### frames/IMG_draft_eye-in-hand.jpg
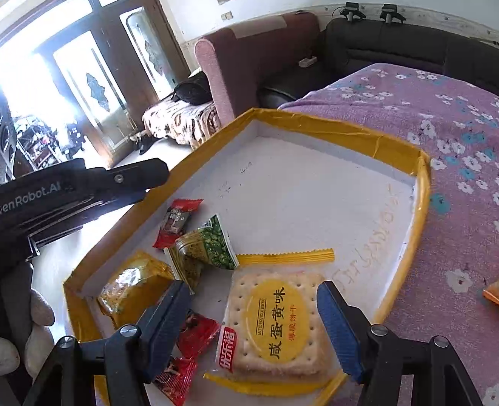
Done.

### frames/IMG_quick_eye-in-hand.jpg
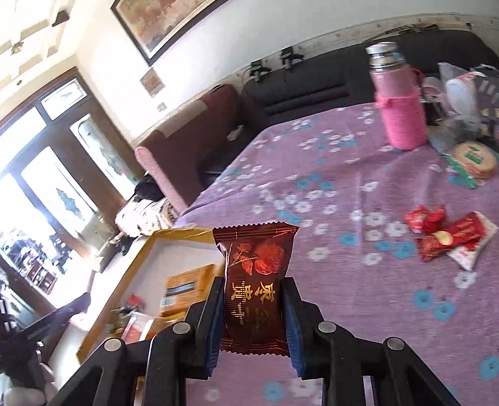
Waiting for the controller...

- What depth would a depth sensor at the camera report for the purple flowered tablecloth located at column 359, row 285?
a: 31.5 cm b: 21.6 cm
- b
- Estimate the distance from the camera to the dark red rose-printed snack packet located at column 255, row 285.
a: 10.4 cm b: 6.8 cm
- a
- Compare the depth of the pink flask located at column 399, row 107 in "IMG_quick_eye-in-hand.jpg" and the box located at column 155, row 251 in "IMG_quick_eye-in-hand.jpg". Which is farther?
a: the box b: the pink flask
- a
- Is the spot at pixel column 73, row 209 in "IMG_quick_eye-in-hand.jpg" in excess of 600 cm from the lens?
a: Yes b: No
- b
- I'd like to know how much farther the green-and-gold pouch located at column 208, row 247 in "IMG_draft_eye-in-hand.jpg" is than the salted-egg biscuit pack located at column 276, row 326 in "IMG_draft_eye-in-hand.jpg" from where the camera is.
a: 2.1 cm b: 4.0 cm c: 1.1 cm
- b
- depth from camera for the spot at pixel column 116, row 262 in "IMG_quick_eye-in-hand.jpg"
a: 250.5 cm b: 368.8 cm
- a
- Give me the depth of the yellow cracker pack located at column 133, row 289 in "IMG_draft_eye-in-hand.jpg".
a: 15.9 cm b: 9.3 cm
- a
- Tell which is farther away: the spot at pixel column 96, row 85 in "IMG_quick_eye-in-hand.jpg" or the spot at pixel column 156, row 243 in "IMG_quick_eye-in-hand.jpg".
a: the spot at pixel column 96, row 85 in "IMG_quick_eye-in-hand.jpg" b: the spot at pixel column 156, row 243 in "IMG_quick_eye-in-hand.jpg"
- a
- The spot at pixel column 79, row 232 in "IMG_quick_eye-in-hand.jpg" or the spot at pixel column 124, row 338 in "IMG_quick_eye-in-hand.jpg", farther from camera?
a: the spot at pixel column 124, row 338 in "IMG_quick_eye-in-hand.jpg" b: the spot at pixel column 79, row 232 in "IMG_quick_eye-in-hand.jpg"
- b
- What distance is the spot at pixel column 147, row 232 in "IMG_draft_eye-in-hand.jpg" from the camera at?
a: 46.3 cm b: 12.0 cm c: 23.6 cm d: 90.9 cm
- c
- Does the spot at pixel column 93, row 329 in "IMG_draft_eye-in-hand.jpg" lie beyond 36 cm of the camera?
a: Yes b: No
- b
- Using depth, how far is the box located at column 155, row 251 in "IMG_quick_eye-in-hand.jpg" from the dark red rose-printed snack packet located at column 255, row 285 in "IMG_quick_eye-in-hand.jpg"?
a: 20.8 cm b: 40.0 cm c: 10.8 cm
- b
